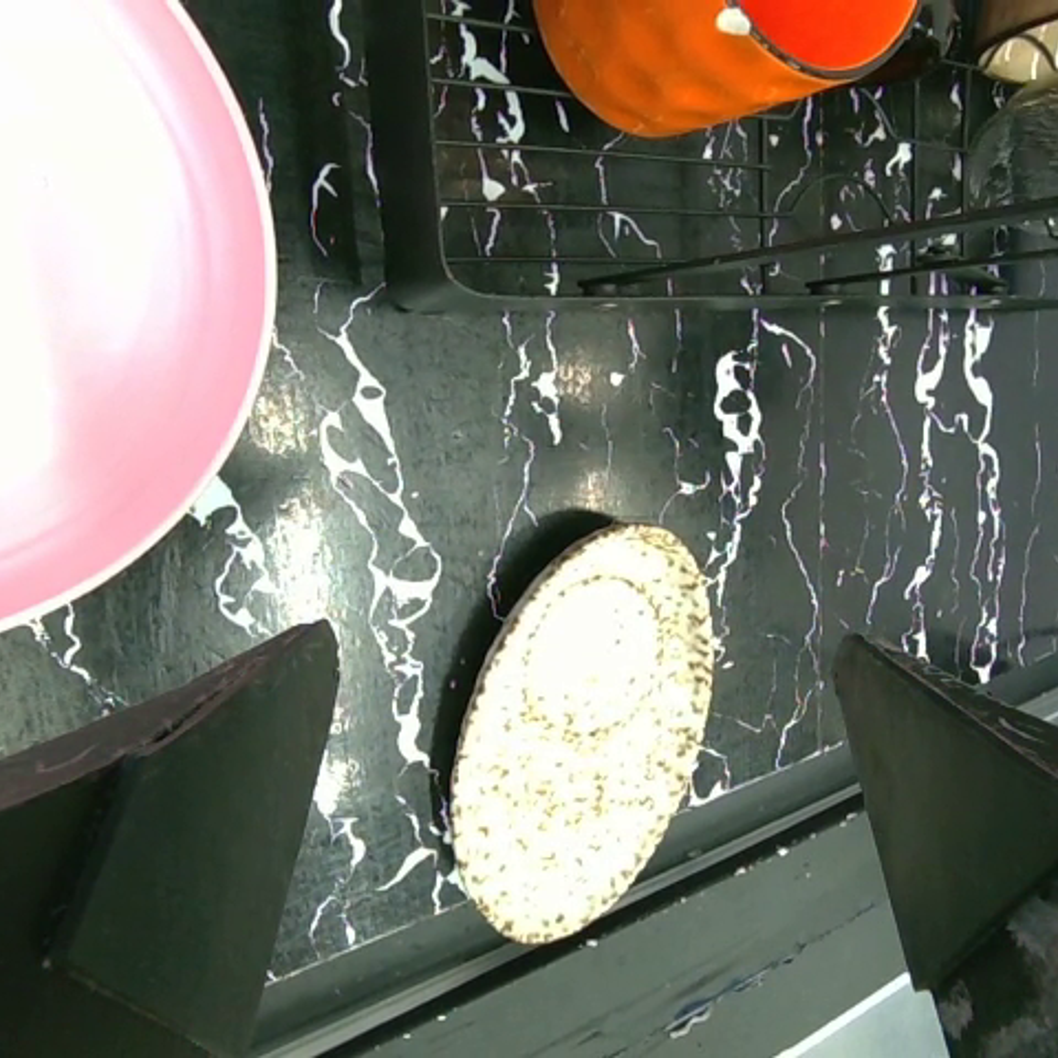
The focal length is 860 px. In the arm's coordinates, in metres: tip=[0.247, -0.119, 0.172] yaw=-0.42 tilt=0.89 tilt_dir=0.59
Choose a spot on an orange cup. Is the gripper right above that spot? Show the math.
Orange cup: pixel (666, 67)
Spot straight below the gripper: (327, 532)
Gap right in the image ≈ 0.075 m
Gap up in the image ≈ 0.134 m
Image right, in the arm's axes = (cos(yaw), sin(yaw)) = (cos(-0.42), sin(-0.42)) = (0.913, -0.408)
Image up, in the arm's axes = (-sin(yaw), cos(yaw)) = (0.408, 0.913)
Move = gap right × image right + gap up × image up = 0.075 × (0.913, -0.408) + 0.134 × (0.408, 0.913) = (0.123, 0.092) m
New position = tip + move = (0.247, -0.119) + (0.123, 0.092) = (0.370, -0.027) m
Distance to move = √(0.123² + 0.092²) = 0.154 m
Lined up (within 0.02 m)? 0.154 ≥ 0.02, so no
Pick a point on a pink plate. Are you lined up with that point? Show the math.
Pink plate: pixel (87, 254)
Spot straight below the gripper: (327, 532)
Gap right in the image ≈ -0.064 m
Gap up in the image ≈ 0.081 m
Image right, in the arm's axes = (cos(yaw), sin(yaw)) = (cos(-0.42), sin(-0.42)) = (0.913, -0.408)
Image up, in the arm's axes = (-sin(yaw), cos(yaw)) = (0.408, 0.913)
Move = gap right × image right + gap up × image up = -0.064 × (0.913, -0.408) + 0.081 × (0.408, 0.913) = (-0.025, 0.100) m
New position = tip + move = (0.247, -0.119) + (-0.025, 0.100) = (0.222, -0.019) m
Distance to move = √((-0.025)² + 0.100²) = 0.103 m
Lined up (within 0.02 m)? 0.103 ≥ 0.02, so no
